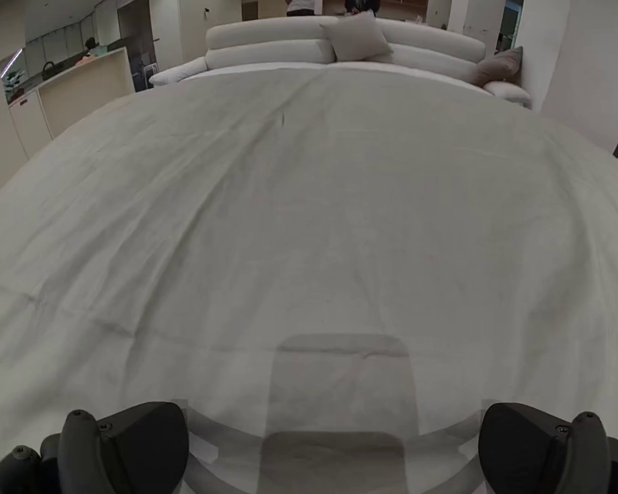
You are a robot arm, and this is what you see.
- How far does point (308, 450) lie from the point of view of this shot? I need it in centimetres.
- 9.0 centimetres
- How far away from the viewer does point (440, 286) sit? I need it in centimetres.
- 17.4 centimetres
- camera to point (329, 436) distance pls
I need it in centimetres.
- 9.5 centimetres
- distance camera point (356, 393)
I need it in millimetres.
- 135 millimetres
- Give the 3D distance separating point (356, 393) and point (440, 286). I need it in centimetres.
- 10.0 centimetres
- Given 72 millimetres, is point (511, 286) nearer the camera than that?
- No
